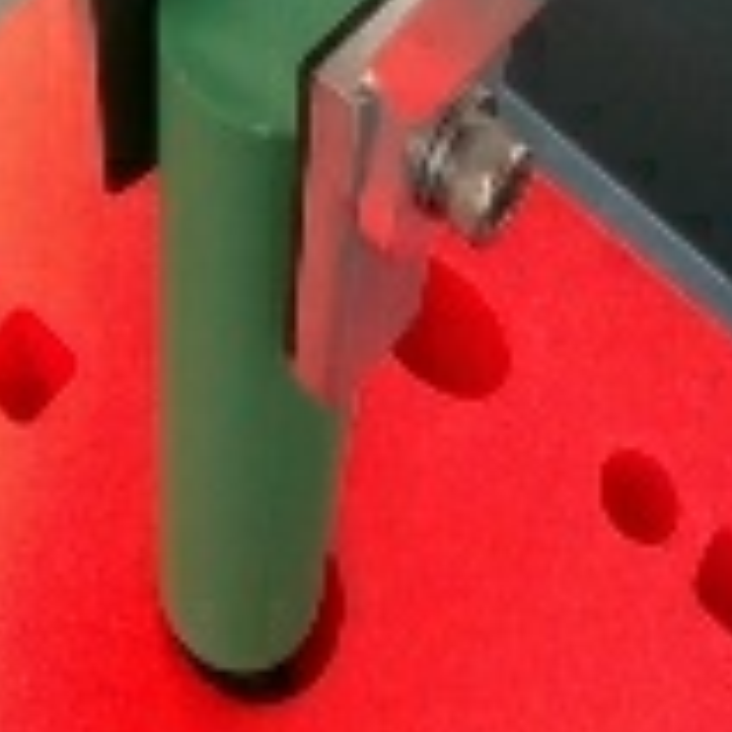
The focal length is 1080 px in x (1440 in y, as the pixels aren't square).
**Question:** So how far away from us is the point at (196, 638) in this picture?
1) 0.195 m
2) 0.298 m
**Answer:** 1) 0.195 m

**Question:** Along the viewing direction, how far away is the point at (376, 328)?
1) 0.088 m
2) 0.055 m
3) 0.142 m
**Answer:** 3) 0.142 m

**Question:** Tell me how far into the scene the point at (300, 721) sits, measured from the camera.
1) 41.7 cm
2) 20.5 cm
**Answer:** 2) 20.5 cm

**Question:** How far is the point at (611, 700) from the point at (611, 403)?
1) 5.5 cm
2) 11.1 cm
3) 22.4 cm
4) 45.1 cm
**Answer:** 1) 5.5 cm

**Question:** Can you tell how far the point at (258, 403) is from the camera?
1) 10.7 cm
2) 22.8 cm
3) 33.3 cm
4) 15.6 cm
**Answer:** 4) 15.6 cm

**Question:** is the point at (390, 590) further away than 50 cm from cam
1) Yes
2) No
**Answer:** 2) No

